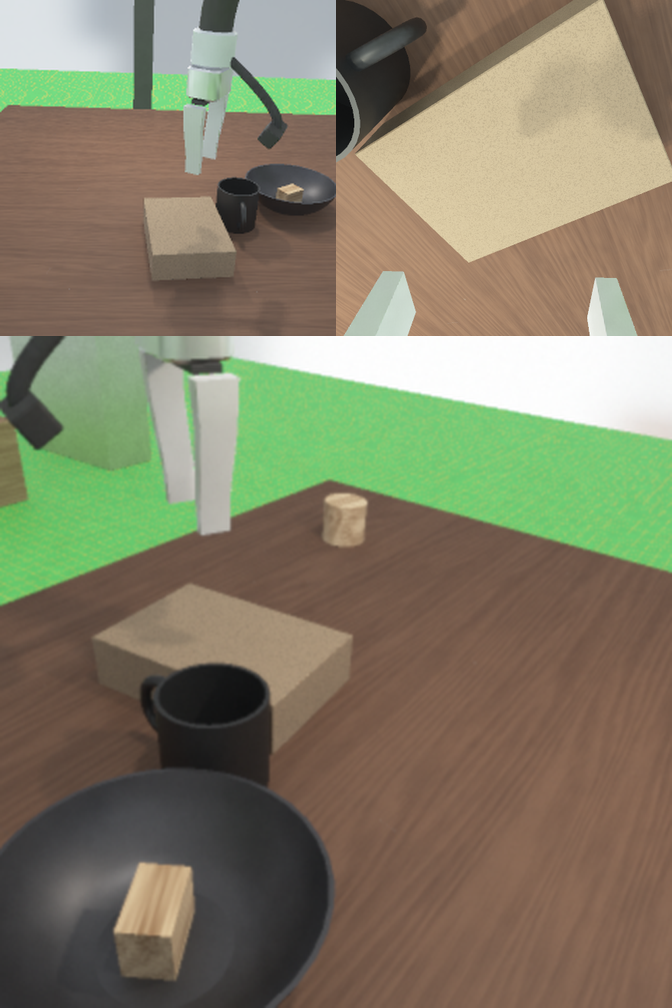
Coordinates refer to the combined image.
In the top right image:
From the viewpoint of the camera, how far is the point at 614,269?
1.127ft

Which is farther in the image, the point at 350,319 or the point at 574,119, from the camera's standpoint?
the point at 350,319

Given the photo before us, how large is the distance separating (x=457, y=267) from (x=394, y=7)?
0.270 metres

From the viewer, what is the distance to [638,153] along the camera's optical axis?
0.665ft

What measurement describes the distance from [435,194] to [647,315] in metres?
0.329

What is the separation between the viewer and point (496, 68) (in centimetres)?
18.1

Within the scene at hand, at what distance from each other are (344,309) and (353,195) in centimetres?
21.2

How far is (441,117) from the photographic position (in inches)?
7.94

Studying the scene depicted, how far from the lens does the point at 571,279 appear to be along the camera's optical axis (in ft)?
1.179

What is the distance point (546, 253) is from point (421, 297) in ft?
0.594

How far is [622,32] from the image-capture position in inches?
8.17

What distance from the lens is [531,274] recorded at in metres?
0.360

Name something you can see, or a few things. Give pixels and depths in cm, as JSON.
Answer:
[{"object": "box", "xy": [525, 137], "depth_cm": 20.4}]

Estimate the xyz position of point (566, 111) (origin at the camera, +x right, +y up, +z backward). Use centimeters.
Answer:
(3.9, 3.6, -19.1)

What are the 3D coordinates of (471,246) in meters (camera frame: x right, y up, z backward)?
(-0.028, -0.067, -0.268)

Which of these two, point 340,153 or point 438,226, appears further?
point 438,226

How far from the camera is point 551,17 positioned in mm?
196
